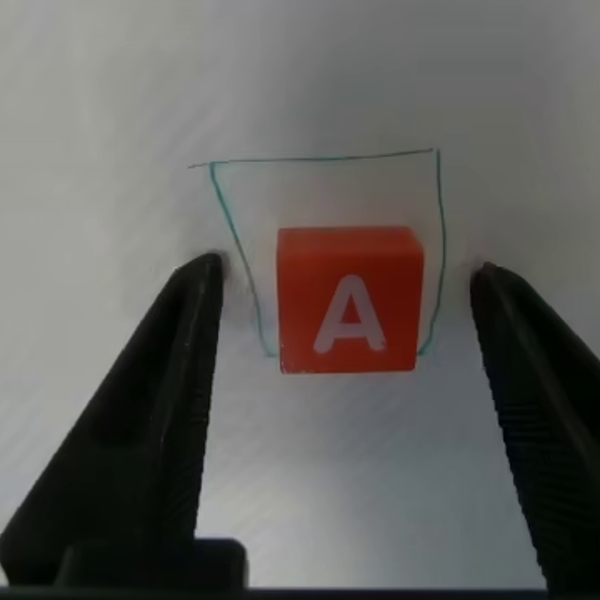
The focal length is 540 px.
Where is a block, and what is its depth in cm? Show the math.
Position in the image: (349, 300)
Endpoints: (350, 227), (350, 372)
Apparent size = 372 - 227 = 145 px
True size ≈ 3.1 cm
Distance = focal length · true size / apparent size = 540 · 3.1 / 145 = 11.5 cm
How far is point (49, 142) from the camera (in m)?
0.110
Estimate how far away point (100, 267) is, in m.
0.122
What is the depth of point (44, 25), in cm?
10.1
